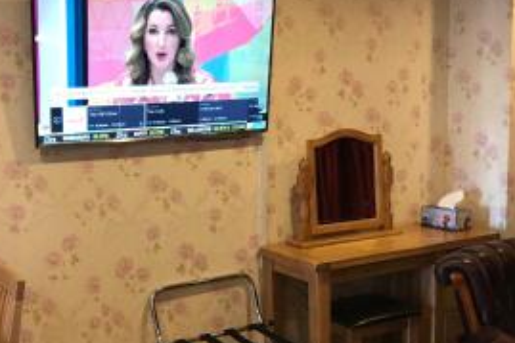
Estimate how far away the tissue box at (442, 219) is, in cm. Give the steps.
Opposite edges: (420, 216), (470, 220)
Actual span ≈ 25.2 cm
Apparent span = √((470 - 420)² + (220 - 216)²) = 50 px
Focal length ≈ 800 px
Depth = focal length · actual span / apparent span = 800 · 25.2 / 50 = 403.2 cm
